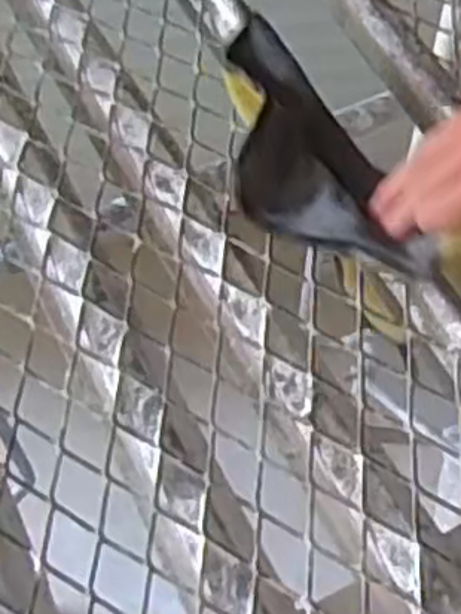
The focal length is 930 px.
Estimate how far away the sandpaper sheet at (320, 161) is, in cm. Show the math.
Edge pixels: (243, 27), (432, 276)
Real size: about 18.4 cm
Apparent size = sqrt((432 - 243)^2 + (276 - 27)^2) = 313 px
Depth = focal length * real size / apparent size = 930 * 18.4 / 313 = 54.7 cm
